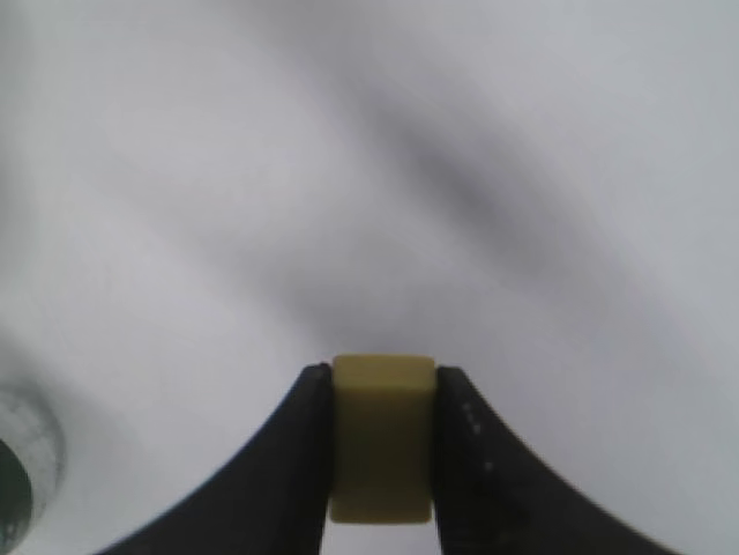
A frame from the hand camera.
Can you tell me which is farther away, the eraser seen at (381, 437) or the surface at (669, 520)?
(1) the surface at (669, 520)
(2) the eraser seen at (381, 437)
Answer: (1) the surface at (669, 520)
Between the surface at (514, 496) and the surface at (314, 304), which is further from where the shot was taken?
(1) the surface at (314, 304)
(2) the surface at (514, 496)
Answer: (1) the surface at (314, 304)
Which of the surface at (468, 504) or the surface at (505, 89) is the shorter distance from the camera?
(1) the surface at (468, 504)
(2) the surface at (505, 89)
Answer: (1) the surface at (468, 504)
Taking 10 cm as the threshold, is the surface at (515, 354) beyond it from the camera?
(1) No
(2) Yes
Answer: (2) Yes
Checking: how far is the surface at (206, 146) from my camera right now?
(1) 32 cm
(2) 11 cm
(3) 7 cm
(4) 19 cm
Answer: (4) 19 cm
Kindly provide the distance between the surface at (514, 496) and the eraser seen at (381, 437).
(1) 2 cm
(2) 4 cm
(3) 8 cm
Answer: (2) 4 cm
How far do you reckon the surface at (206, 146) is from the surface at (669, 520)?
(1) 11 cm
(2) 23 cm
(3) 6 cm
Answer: (2) 23 cm
